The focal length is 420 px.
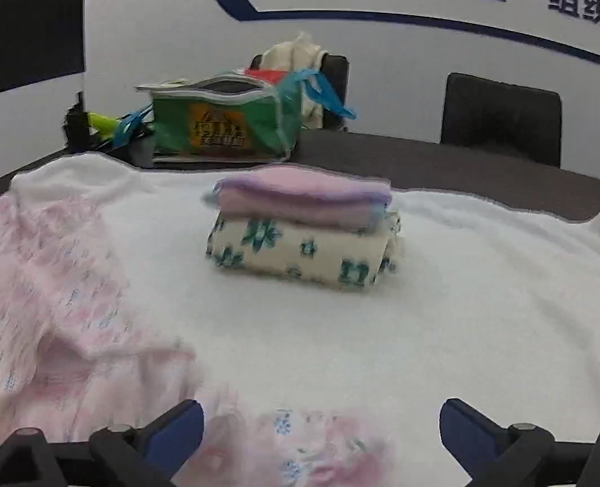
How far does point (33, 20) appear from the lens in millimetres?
1796

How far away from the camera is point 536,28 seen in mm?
1967

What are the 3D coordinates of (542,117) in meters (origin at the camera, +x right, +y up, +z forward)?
(0.907, 0.513, 1.361)

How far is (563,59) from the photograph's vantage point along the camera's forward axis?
1.984 meters

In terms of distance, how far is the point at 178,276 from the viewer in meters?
0.384

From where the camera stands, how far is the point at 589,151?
2.140 m

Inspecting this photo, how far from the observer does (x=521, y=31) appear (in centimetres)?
200.6

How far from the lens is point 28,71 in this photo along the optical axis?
6.159 ft

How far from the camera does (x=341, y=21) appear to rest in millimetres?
2310

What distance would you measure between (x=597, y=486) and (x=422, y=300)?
0.301m

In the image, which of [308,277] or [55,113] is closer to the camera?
[308,277]

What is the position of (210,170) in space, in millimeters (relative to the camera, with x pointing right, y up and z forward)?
(-154, 128, 706)

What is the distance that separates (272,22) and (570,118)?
1937mm

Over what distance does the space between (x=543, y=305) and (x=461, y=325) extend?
9.9cm

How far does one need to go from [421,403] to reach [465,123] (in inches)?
57.23

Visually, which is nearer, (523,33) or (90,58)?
(523,33)

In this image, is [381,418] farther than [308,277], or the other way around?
[308,277]
